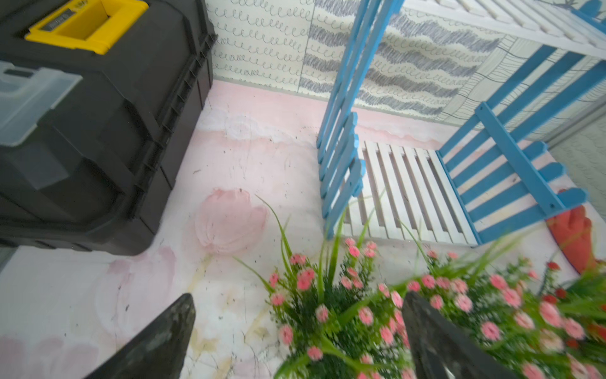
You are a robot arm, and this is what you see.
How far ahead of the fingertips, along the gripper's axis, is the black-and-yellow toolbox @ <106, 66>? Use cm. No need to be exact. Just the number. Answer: 17
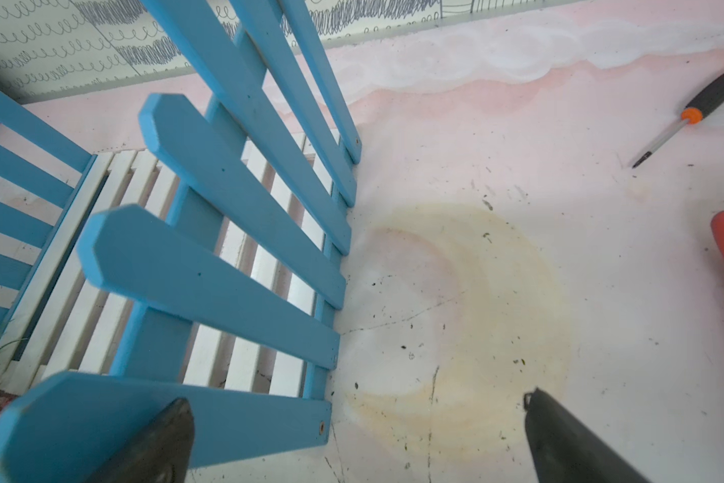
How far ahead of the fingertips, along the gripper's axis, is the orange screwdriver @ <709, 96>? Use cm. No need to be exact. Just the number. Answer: 17
